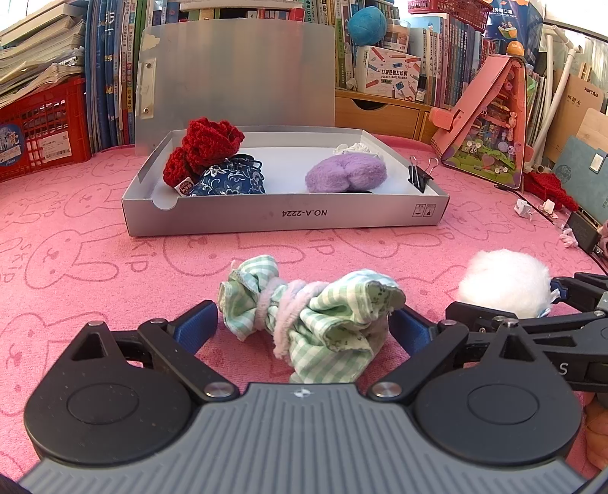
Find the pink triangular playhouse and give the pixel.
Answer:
(490, 125)

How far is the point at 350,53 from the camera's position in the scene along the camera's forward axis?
466mm

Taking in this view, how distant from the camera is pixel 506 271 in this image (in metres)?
0.158

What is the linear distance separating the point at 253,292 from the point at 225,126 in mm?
194

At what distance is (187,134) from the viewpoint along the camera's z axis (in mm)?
235

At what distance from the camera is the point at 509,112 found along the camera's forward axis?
0.379 metres

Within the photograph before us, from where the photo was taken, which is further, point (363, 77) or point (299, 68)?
point (363, 77)

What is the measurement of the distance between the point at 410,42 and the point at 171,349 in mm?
630

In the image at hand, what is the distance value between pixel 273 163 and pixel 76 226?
0.245 meters

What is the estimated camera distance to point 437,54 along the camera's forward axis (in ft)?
1.483

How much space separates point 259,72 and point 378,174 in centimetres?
26.8

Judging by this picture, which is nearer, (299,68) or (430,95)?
(299,68)

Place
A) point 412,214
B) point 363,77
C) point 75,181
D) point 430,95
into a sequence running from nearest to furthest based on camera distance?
1. point 412,214
2. point 75,181
3. point 363,77
4. point 430,95

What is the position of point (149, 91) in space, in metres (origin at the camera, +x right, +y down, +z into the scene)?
(-0.233, -0.222, 0.340)

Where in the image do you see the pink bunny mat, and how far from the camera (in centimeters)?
[95, 262], 17.6 centimeters

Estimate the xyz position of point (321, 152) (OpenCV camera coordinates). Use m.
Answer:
(0.026, -0.129, 0.408)

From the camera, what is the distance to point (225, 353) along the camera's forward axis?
0.452 ft

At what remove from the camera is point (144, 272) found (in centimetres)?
17.8

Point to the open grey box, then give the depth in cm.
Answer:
[285,219], 22.7 cm

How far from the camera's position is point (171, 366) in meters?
0.067
